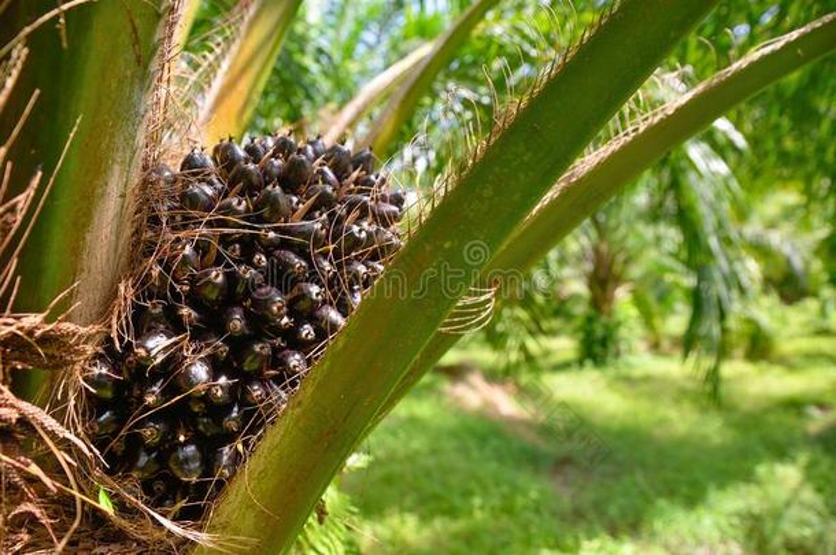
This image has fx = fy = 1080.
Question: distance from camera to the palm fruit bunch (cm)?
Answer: 106.8 cm.

